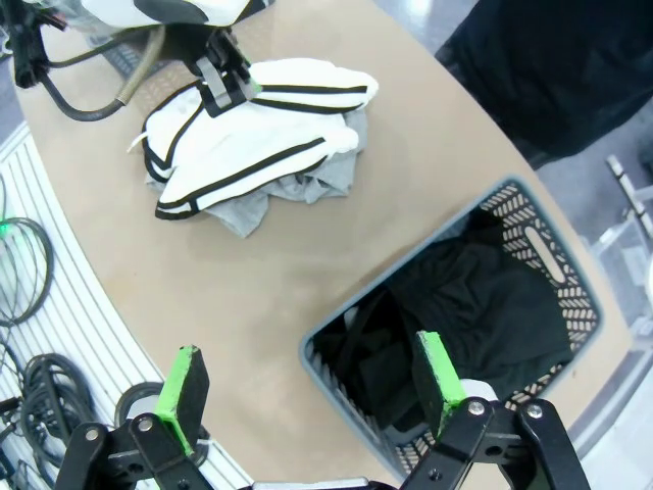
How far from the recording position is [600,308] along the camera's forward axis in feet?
1.151

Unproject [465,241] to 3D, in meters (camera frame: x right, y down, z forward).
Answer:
(0.153, -0.014, 0.388)

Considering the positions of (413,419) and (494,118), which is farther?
(494,118)

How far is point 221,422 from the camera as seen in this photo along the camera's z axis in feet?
1.437

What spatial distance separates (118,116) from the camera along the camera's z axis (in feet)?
1.570

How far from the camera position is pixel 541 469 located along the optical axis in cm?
6.9

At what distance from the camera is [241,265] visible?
0.462 metres

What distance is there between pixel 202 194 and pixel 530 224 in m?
0.382

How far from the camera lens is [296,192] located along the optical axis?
0.447m

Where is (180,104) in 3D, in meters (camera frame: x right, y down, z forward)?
(-0.186, -0.190, 0.421)

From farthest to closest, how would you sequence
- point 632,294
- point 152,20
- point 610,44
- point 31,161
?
point 632,294 → point 31,161 → point 610,44 → point 152,20

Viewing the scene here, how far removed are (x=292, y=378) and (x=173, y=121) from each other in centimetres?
35.3

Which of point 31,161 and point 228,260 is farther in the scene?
point 31,161

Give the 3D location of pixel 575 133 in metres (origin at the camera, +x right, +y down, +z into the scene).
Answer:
(0.445, -0.216, 0.530)

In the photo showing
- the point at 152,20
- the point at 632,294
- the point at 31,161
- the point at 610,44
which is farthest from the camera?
the point at 632,294

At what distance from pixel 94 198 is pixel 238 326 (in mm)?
285

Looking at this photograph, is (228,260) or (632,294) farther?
(632,294)

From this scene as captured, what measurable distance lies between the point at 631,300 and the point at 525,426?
196.4 centimetres

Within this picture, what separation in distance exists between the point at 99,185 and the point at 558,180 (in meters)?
1.730

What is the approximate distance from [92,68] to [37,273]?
408 millimetres

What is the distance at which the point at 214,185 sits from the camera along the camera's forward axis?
40.5cm

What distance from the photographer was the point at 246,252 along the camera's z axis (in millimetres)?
465

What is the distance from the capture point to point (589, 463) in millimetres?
1186
